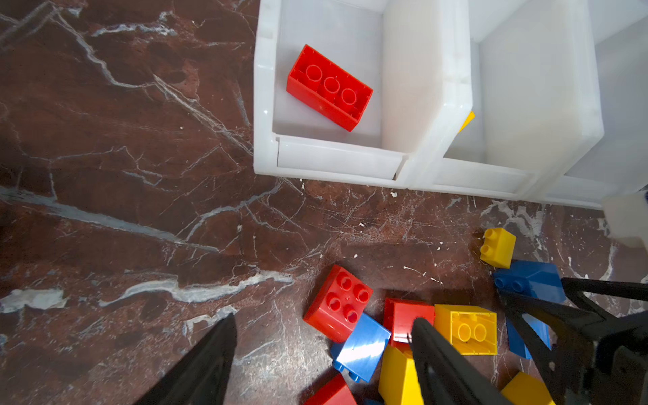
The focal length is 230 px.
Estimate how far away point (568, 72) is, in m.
0.178
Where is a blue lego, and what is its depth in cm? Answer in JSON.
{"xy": [356, 355], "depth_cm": 17.4}
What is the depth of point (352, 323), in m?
0.168
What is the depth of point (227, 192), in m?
0.178
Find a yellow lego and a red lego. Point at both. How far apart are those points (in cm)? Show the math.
Yellow lego: pixel (498, 246), depth ≈ 21.6 cm
Red lego: pixel (325, 87), depth ≈ 18.0 cm
Gap across the image ≈ 20.6 cm
Depth gap = 21.6 - 18.0 = 3.6 cm
Straight-line distance = √(gap across the image² + depth gap²) = √(20.6² + 3.6²) = 20.9 cm
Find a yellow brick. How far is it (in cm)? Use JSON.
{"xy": [399, 388], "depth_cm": 16.8}
